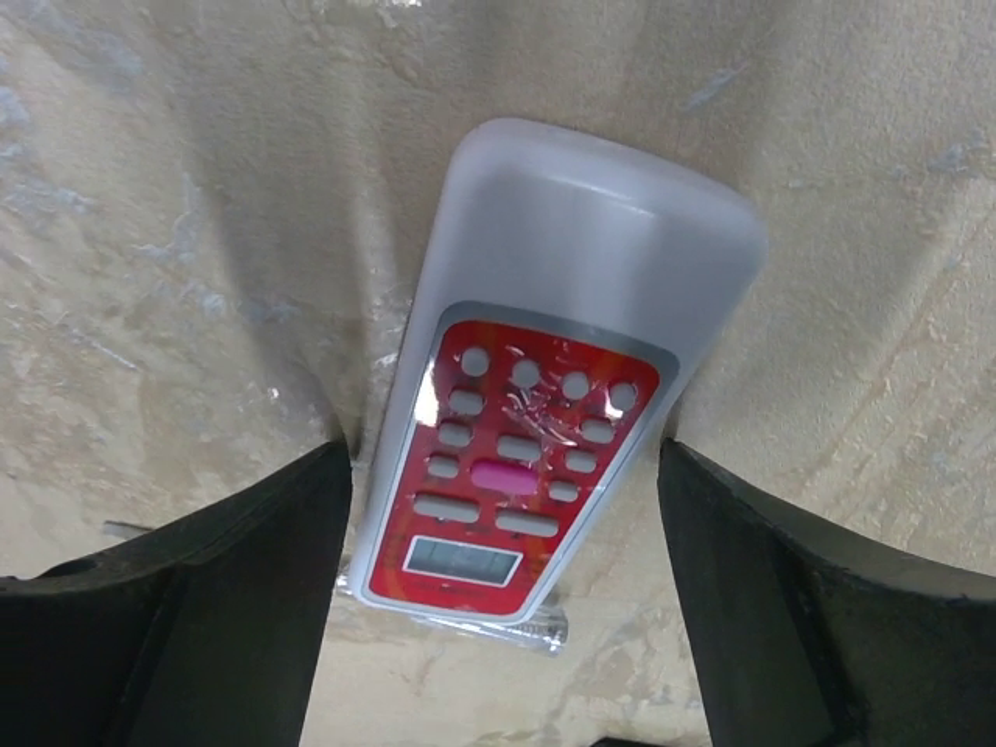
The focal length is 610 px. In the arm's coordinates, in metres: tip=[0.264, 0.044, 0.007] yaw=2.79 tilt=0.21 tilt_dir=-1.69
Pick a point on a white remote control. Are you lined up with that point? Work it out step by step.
White remote control: at (589, 265)
Spot straight below the gripper: (504, 456)
Error right in the picture: about 0.015 m
Error up in the picture: about 0.061 m
Picture right, in the arm's axes = (cos(yaw), sin(yaw)) = (cos(2.79), sin(2.79)) = (-0.939, 0.344)
Picture up, in the arm's axes = (-sin(yaw), cos(yaw)) = (-0.344, -0.939)
Move = error right * picture right + error up * picture up = 0.015 * (-0.939, 0.344) + 0.061 * (-0.344, -0.939) = (-0.035, -0.052) m
Target = tip + move = (0.264, 0.044) + (-0.035, -0.052) = (0.229, -0.008) m
Length of the move = sqrt((-0.035)^2 + (-0.052)^2) = 0.063 m
Lined up (within 0.02 m)? 0.063 >= 0.02, so no
